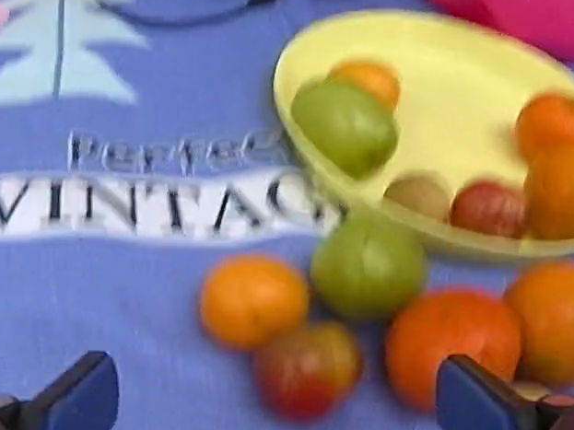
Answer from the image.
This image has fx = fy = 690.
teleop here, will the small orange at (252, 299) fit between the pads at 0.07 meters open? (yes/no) yes
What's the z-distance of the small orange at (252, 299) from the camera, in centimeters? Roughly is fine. It's 21 centimeters away.
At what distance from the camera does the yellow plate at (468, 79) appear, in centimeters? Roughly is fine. Roughly 38 centimeters.
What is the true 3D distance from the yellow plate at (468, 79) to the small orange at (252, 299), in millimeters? Approximately 229 millimeters.
